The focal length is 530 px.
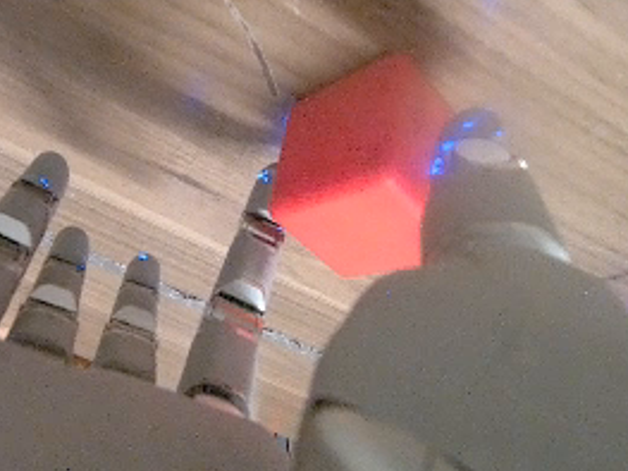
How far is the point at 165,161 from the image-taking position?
213 millimetres

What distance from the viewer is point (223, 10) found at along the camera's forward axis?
0.494ft

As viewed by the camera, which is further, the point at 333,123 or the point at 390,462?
the point at 333,123

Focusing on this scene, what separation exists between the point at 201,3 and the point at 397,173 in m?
0.071

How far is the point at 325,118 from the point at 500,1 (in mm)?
48

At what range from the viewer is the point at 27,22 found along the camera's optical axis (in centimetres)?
16.1

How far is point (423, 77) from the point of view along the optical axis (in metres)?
0.160

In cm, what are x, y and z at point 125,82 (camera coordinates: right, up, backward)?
(-6.7, 5.0, -17.8)

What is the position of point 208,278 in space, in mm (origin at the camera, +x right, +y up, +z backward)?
(-62, -23, -299)

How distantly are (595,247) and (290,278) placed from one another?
12.9cm

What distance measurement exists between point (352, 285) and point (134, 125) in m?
0.132

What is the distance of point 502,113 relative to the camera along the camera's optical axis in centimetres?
17.2

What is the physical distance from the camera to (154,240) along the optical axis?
0.894ft

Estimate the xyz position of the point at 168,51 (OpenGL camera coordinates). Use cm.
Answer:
(-4.7, 5.4, -16.4)

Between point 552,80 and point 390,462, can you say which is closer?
point 390,462

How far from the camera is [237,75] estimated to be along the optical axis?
6.69 inches

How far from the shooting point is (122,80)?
0.581 ft

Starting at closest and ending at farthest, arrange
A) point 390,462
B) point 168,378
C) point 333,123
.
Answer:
point 390,462, point 333,123, point 168,378

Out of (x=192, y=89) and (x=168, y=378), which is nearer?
(x=192, y=89)

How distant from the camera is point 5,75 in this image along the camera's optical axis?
18.2 cm

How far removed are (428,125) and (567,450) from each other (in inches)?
4.32

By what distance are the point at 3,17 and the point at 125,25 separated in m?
0.044

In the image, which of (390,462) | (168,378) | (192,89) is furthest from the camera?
(168,378)
